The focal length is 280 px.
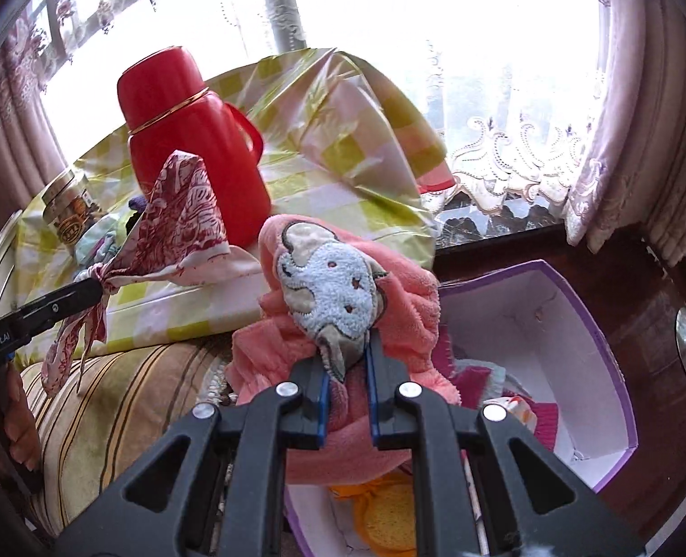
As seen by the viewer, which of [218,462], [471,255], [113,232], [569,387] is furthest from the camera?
[471,255]

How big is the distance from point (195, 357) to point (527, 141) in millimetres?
1068

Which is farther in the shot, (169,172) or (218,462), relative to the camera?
(169,172)

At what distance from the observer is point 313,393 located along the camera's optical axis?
8.3cm

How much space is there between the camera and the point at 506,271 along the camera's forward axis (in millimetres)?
250

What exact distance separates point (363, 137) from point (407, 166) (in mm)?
65

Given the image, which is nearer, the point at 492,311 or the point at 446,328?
the point at 446,328

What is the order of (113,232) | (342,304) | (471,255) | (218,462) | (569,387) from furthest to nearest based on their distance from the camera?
(471,255) > (113,232) > (569,387) > (342,304) > (218,462)

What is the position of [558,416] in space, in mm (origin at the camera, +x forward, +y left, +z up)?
(233, -264, -177)

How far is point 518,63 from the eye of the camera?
0.495 metres

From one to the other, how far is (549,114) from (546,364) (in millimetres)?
872

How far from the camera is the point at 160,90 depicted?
160 mm

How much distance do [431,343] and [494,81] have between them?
0.833 m

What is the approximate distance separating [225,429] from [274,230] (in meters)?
0.089

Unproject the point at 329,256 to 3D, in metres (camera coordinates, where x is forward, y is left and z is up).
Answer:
(0.115, 0.005, 0.009)

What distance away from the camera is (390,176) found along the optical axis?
291 millimetres

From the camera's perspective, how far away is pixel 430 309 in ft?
0.408

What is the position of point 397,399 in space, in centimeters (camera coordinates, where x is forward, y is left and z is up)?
(7.8, -1.6, -3.7)

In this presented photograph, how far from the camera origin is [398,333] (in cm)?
11.7

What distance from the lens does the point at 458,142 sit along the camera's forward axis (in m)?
0.744

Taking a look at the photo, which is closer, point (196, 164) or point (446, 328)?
point (196, 164)

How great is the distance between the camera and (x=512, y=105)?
0.608m

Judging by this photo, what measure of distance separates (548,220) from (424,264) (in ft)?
3.449
